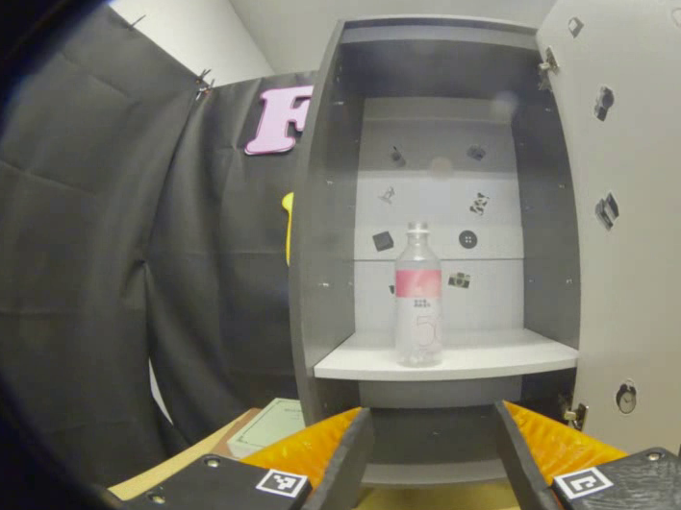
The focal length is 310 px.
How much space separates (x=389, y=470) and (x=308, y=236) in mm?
405

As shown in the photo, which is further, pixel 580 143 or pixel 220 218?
pixel 220 218

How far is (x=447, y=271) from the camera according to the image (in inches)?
24.31

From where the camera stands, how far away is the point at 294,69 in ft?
7.868

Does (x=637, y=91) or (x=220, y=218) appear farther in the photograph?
(x=220, y=218)

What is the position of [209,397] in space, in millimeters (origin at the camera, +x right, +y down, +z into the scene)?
(-507, 546, 914)

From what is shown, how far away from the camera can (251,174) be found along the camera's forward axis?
3.258 feet

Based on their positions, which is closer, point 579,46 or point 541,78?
point 579,46

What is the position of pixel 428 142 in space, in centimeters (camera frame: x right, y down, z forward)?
(19.6, -30.8, 66.7)

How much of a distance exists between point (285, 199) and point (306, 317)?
2.148 ft

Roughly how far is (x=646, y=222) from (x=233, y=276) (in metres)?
0.989

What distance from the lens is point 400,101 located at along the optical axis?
2.297 ft

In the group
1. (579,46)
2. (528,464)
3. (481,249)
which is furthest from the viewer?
(481,249)

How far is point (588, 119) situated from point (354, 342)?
0.542 metres

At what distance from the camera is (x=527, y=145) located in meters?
0.515

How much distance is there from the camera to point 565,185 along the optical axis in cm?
36.6

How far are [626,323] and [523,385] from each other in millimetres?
399

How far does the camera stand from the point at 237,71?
1835 mm

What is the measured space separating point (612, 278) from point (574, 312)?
0.140 metres

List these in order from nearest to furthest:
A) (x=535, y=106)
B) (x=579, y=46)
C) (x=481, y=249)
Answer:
(x=579, y=46), (x=535, y=106), (x=481, y=249)

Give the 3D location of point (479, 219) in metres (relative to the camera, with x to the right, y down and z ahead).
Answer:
(0.299, -0.090, 0.613)

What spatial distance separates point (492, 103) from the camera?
639 millimetres

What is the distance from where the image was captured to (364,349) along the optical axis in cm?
48.4
